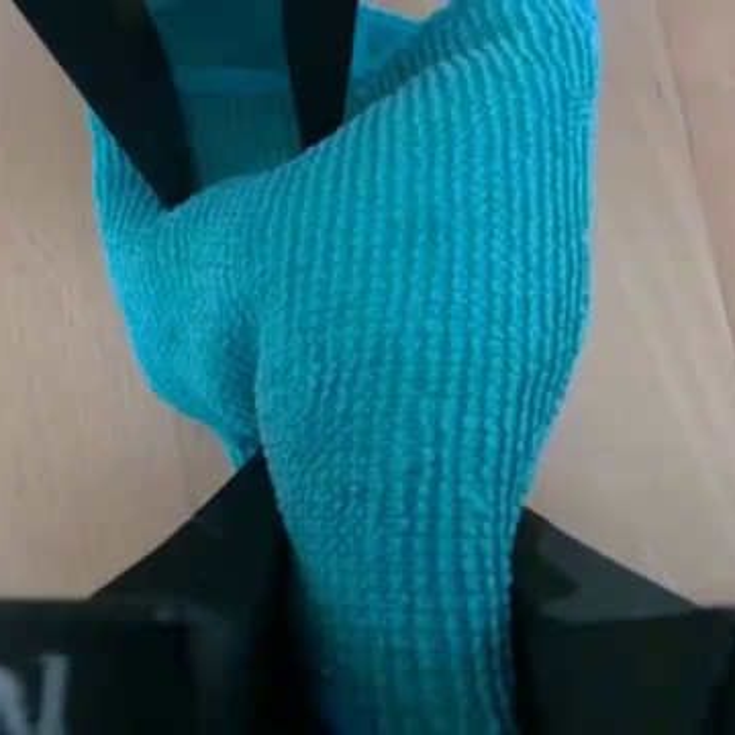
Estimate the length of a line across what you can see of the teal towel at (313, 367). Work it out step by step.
Actual span ≈ 6.3 cm
Edges: (143, 367), (570, 367)
Span in pixels = 570 - 143 = 427 px
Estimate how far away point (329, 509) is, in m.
0.08
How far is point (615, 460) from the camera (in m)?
0.10
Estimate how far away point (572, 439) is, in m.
0.10
